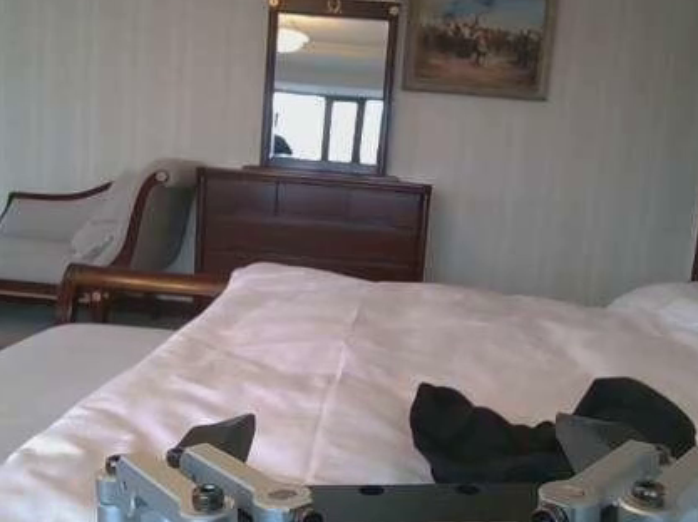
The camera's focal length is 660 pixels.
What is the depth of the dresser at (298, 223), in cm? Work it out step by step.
Actual size ≈ 114.7 cm
Opposite edges: (196, 219), (427, 229)
Apparent size = √((427 − 196)² + (229 − 219)²) = 231 px
Depth = focal length × actual size / apparent size = 660 × 114.7 / 231 = 327.7 cm
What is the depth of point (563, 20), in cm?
357.7
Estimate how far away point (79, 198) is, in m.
3.62
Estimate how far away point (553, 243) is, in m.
3.76
